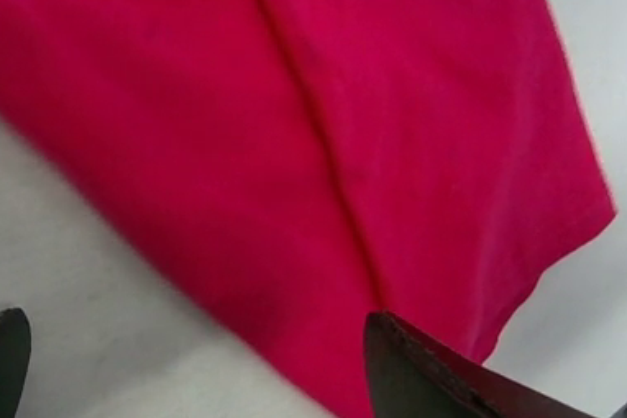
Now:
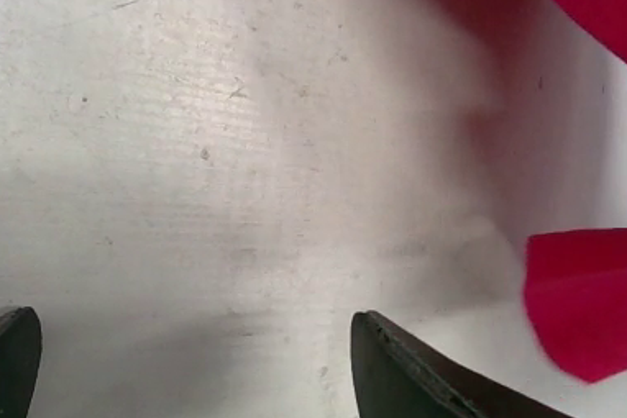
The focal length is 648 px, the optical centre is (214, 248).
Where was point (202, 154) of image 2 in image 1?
out of view
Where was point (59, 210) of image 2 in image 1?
out of view
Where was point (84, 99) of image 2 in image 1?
out of view
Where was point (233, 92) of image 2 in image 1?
out of view
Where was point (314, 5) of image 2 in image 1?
out of view
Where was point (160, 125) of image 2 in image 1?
out of view
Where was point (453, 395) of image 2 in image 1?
on the gripper
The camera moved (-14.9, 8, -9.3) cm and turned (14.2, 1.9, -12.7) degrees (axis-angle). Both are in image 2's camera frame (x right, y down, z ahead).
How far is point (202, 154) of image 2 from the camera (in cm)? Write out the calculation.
Same point in image 1: out of view, so can't triangulate
Depth by eye ≈ 17.6 cm
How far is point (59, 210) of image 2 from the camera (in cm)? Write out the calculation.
Same point in image 1: out of view, so can't triangulate
Depth by eye ≈ 15.6 cm
